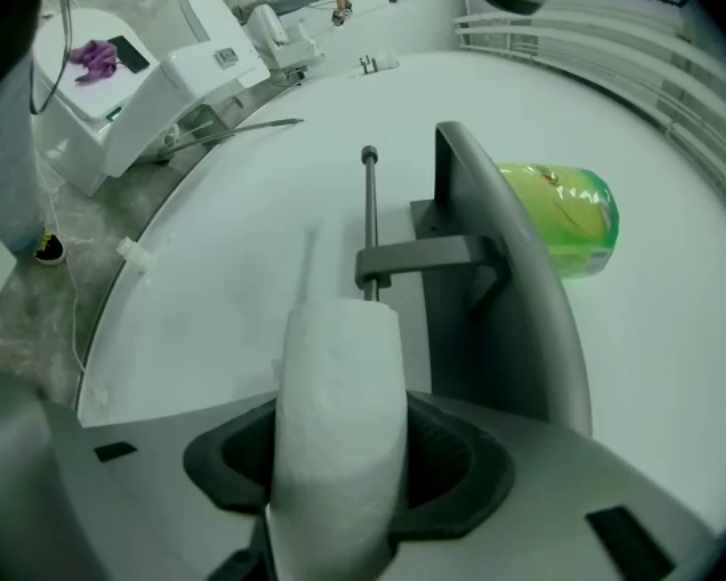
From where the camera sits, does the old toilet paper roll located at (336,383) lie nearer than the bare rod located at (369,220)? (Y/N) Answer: Y
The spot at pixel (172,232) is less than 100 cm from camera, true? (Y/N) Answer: Y
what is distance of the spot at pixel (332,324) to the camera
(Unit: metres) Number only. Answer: 0.075
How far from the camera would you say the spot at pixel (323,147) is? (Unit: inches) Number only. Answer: 15.6
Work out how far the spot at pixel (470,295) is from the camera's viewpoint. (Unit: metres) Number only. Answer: 0.152
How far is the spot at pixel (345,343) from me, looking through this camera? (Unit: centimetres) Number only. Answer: 7.2
